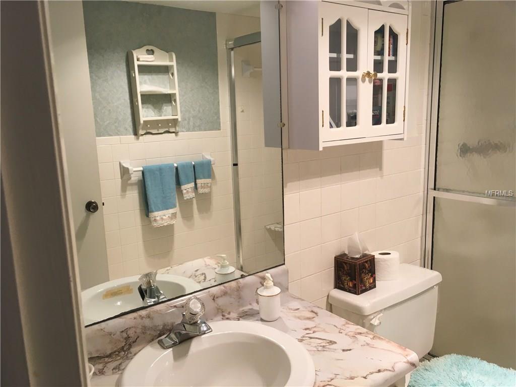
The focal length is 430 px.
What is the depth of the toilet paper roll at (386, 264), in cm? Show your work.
Edge pixels: (386, 250), (386, 280)
Physical size: about 12.6 cm
Apparent size = 280 - 250 = 30 px
Distance = focal length * physical size / apparent size = 430 * 12.6 / 30 = 180.6 cm
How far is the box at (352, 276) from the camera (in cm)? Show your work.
Edge pixels: (362, 254), (362, 293)
Physical size: about 15.6 cm
Apparent size = 293 - 254 = 39 px
Distance = focal length * physical size / apparent size = 430 * 15.6 / 39 = 172.0 cm
